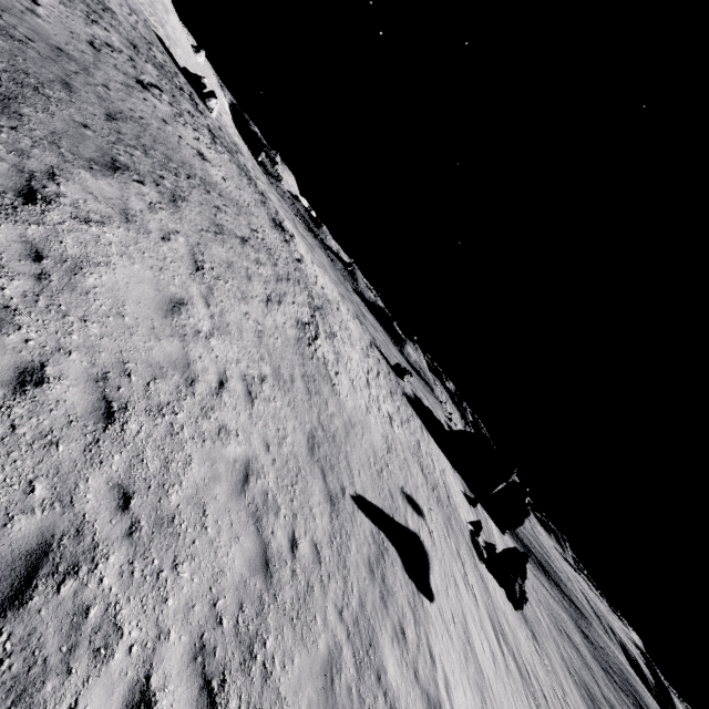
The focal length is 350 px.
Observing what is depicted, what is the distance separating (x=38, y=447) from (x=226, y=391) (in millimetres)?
4222

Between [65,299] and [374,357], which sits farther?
[374,357]

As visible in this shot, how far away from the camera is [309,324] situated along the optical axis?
57.6 feet

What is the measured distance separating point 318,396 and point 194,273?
648cm

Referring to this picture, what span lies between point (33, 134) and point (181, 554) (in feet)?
27.6

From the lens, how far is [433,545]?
60.3ft

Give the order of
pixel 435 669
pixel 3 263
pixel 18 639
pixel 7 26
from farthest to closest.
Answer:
pixel 435 669 → pixel 7 26 → pixel 3 263 → pixel 18 639

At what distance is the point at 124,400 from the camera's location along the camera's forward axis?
5750 mm

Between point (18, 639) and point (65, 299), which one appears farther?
point (65, 299)

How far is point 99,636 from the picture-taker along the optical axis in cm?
391

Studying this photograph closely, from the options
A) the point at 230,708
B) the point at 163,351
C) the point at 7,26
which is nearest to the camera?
the point at 230,708

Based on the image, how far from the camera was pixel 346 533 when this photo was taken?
34.6ft

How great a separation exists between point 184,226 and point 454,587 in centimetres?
2019

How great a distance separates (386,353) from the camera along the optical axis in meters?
44.5

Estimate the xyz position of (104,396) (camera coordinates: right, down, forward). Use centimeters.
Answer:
(-386, 64, 548)

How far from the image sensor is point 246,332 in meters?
11.1

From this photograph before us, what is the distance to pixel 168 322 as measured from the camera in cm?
778

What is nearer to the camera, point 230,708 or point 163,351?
point 230,708

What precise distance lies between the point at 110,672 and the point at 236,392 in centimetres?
560

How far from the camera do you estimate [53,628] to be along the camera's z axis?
11.8 ft

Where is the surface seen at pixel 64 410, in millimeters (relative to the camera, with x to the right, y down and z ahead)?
(-3955, 764, 4840)

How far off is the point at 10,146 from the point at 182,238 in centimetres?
401

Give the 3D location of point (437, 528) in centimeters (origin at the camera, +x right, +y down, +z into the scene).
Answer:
(485, 1025, 2083)
